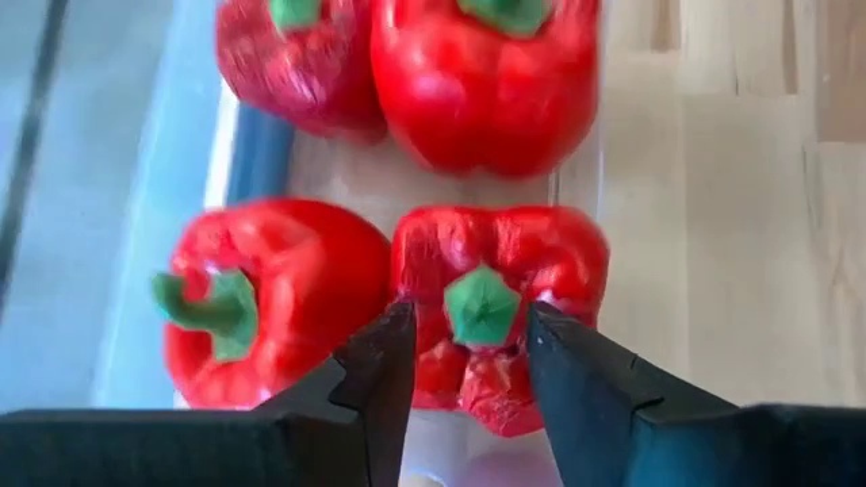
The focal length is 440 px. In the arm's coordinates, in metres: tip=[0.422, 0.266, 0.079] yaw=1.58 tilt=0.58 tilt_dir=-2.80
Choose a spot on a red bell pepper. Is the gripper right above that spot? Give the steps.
Red bell pepper: at (504, 305)
Spot straight below the gripper: (476, 323)
Error right in the picture ≈ 0.007 m
Error up in the picture ≈ 0.004 m
Picture right, in the arm's axes = (cos(yaw), sin(yaw)) = (cos(1.58), sin(1.58)) = (-0.009, 1.000)
Picture up, in the arm's axes = (-sin(yaw), cos(yaw)) = (-1.000, -0.009)
Move = error right * picture right + error up * picture up = 0.007 * (-0.009, 1.000) + 0.004 * (-1.000, -0.009) = (-0.004, 0.007) m
New position = tip + move = (0.422, 0.266) + (-0.004, 0.007) = (0.418, 0.273) m
Distance to move = sqrt((-0.004)^2 + 0.007^2) = 0.008 m
Lined up (within 0.02 m)? 0.008 < 0.02, so yes
